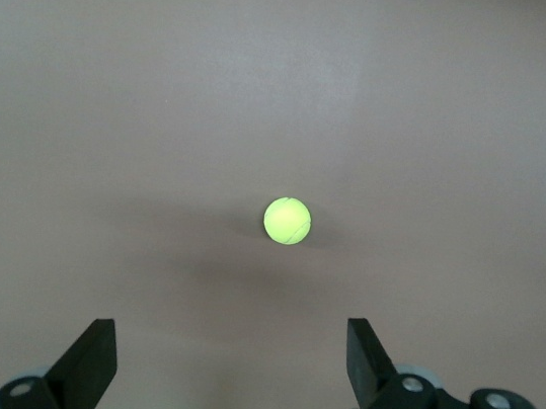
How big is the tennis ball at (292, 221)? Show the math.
Actual span: about 6.7 cm
Edges: (262, 221), (311, 221)
Apparent span = 311 - 262 = 49 px
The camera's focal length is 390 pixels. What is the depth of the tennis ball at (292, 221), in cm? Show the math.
Depth = focal length * actual span / apparent span = 390 * 6.7 / 49 = 53.3 cm
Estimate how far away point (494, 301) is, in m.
0.60
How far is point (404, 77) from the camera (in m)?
0.56
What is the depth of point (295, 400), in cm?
62.2
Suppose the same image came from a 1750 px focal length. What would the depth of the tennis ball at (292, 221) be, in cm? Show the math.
Depth = focal length * actual span / apparent span = 1750 * 6.7 / 49 = 239.3 cm
